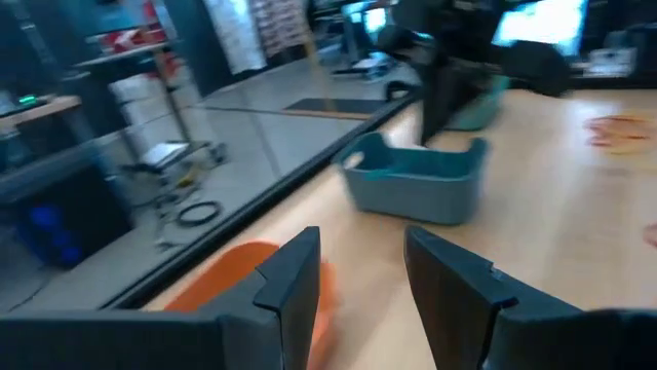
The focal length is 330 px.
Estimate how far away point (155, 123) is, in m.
3.138
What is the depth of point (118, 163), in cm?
273.6
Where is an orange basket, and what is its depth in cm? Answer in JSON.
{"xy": [236, 263], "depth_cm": 27.2}
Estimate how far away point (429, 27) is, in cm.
25.0
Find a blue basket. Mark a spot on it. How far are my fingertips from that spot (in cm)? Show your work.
Where the fingertips would meet: pixel (362, 247), depth: about 11.0 cm
Blue basket: pixel (418, 184), depth: about 31.3 cm
Forward = object depth - fingertip depth = 31.3 - 11.0 = 20.3 cm
Right of the fingertips: about 7.2 cm
Down from the fingertips: about -2.3 cm
Total distance = sqrt(forward^2 + right^2 + down^2) = sqrt(20.3^2 + 7.2^2 + (-2.3)^2) = 21.7 cm
